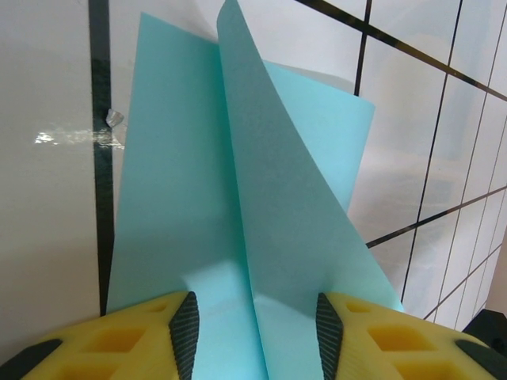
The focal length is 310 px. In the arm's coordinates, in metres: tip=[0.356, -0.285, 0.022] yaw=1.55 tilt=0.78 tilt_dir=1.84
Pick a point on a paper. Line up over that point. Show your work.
Paper: pixel (174, 198)
Going straight down, the gripper lands at: (228, 287)
Offset right in the image ~ -0.018 m
Offset up in the image ~ 0.035 m
Image right, in the arm's axes = (cos(yaw), sin(yaw)) = (cos(1.55), sin(1.55)) = (0.021, 1.000)
Image up, in the arm's axes = (-sin(yaw), cos(yaw)) = (-1.000, 0.021)
Move = offset right * image right + offset up * image up = -0.018 * (0.021, 1.000) + 0.035 * (-1.000, 0.021) = (-0.035, -0.017) m
Target = tip + move = (0.356, -0.285) + (-0.035, -0.017) = (0.321, -0.302) m
Length of the move = sqrt((-0.035)**2 + (-0.017)**2) = 0.039 m
Lined up already (within 0.02 m)? 0.039 >= 0.02, so no
